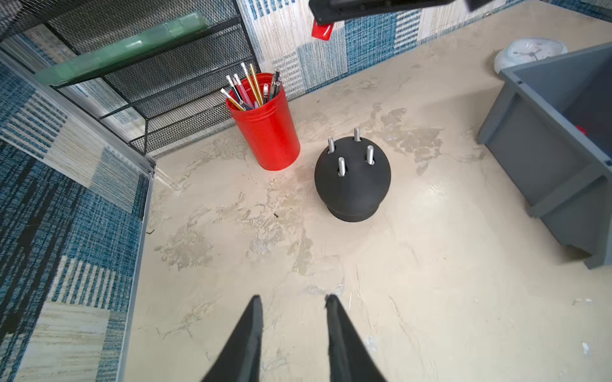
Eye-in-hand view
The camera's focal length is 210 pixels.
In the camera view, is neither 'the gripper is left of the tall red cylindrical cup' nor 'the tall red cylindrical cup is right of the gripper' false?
no
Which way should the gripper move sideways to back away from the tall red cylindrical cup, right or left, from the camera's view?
right
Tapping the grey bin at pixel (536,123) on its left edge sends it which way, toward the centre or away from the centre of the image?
away from the centre
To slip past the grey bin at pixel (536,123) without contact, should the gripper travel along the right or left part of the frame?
left
